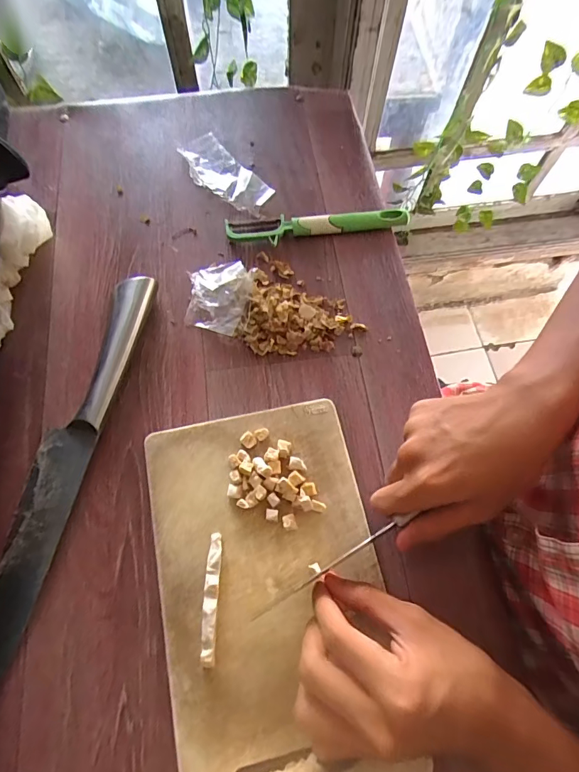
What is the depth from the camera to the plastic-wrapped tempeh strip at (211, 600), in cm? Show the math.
Opposite edges: (215, 532), (206, 668)
Real size across the line of sight: about 9.0 cm
Apparent size = sqrt((215 - 206)^2 + (668 - 532)^2) = 136 px
Focal length: about 420 px
Depth = focal length * real size / apparent size = 420 * 9.0 / 136 = 27.8 cm
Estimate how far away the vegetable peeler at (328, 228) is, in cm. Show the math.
Opposite edges: (225, 236), (410, 216)
Real size across the line of sight: about 17.6 cm
Apparent size = sqrt((410 - 225)^2 + (236 - 216)^2) = 186 px
Depth = focal length * real size / apparent size = 420 * 17.6 / 186 = 39.7 cm
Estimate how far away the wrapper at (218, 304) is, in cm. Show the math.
Opposite edges: (231, 262), (231, 337)
Real size across the line of sight: about 6.6 cm
Apparent size = 337 - 262 = 75 px
Depth = focal length * real size / apparent size = 420 * 6.6 / 75 = 37.0 cm
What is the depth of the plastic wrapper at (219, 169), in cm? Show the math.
Opposite edges: (181, 147), (256, 216)
Real size across the line of sight: about 10.2 cm
Apparent size = sqrt((256 - 181)^2 + (216 - 147)^2) = 102 px
Depth = focal length * real size / apparent size = 420 * 10.2 / 102 = 42.0 cm
